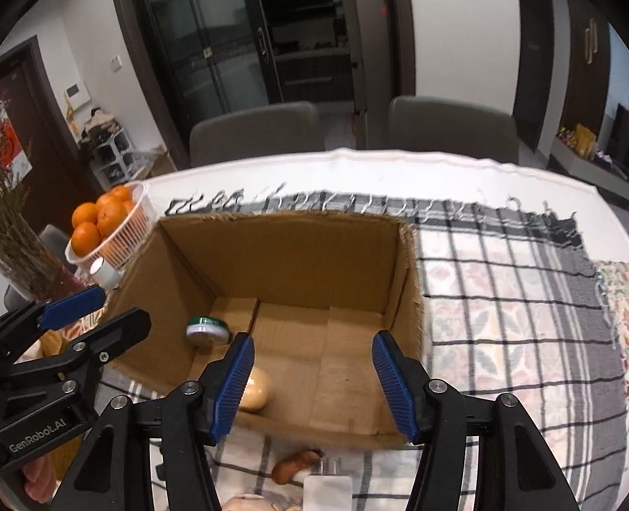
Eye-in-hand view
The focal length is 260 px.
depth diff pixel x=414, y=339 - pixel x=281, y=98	-115.0 cm
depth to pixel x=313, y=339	27.7 cm
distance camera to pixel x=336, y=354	25.6 cm
